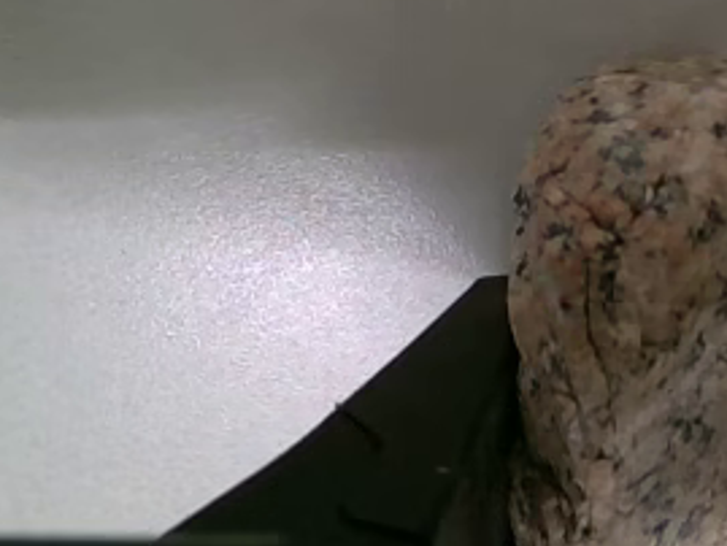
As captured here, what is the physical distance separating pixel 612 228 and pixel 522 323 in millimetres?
14

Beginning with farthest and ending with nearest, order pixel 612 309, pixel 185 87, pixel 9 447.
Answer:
pixel 9 447 > pixel 185 87 > pixel 612 309

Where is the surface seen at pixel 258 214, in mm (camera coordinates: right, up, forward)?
(-12, 7, 124)

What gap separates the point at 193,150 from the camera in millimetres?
120

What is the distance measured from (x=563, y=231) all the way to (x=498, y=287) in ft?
0.066

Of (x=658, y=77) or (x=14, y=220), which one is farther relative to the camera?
(x=14, y=220)

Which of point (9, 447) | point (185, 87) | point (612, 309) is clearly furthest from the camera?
point (9, 447)

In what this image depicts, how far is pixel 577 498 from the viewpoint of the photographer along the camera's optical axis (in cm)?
9.0

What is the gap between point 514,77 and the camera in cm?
11.4

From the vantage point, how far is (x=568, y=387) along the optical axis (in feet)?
0.288

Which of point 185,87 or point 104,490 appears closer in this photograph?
point 185,87

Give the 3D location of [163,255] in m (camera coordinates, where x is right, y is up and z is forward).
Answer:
(-0.022, 0.002, 0.127)

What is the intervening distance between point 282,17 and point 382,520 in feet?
0.211

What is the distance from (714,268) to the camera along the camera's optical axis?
0.270 ft

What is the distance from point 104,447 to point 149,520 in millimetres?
13

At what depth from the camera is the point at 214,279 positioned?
0.128 meters

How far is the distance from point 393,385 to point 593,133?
28 millimetres

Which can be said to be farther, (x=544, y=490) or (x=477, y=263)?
(x=477, y=263)

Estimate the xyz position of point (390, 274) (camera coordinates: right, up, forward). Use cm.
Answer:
(0.3, 0.0, 12.7)

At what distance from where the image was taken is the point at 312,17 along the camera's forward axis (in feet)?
0.367

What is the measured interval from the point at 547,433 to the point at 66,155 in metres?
0.062

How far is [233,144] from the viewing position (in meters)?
0.120

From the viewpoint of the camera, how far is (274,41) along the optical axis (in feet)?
0.373
